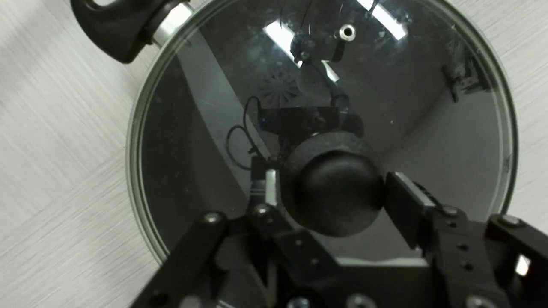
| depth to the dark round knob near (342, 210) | 159 mm |
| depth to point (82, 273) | 352 mm |
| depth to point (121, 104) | 313 mm |
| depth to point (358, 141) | 167 mm |
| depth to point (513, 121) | 186 mm |
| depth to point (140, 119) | 206 mm |
